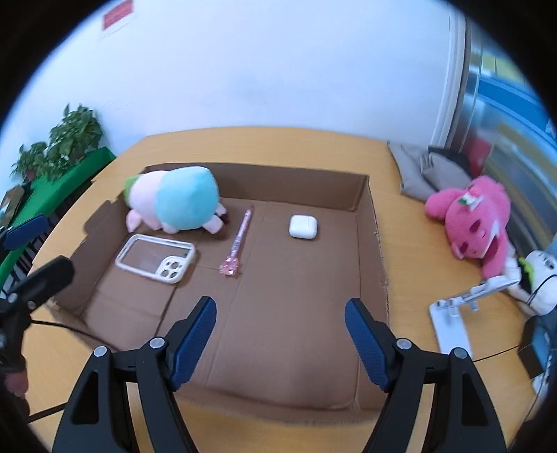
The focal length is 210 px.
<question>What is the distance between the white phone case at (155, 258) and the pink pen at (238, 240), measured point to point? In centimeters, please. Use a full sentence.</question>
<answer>From the white phone case at (155, 258) to the pink pen at (238, 240) it is 14.5 centimeters.</answer>
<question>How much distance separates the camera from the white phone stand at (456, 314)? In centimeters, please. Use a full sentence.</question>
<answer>From the viewpoint of this photo, the white phone stand at (456, 314) is 23.3 centimeters away.</answer>
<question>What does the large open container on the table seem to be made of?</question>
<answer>It seems to be made of brown cardboard.</answer>
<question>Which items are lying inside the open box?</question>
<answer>A plush toy, a clear phone case with a white border, a pink pen and a small white case.</answer>
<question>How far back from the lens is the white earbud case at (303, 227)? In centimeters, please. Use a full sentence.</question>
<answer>Relative to the camera, the white earbud case at (303, 227) sits at a depth of 33.5 centimeters.</answer>
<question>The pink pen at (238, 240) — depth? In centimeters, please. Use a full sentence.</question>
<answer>Seen from the camera, the pink pen at (238, 240) lies at a depth of 33.0 centimeters.</answer>
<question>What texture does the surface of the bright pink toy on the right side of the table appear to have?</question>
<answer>Soft and fuzzy.</answer>
